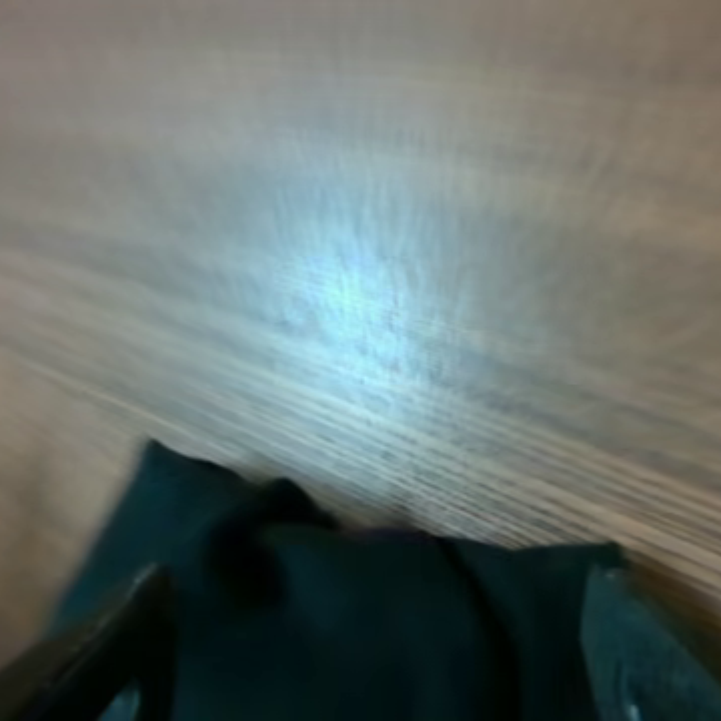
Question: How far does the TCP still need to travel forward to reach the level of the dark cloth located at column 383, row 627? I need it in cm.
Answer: 3.7

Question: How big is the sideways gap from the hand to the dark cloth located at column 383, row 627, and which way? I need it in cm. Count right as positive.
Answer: -0.3

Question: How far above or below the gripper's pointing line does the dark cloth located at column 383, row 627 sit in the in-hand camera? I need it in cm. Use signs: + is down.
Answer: 4.6

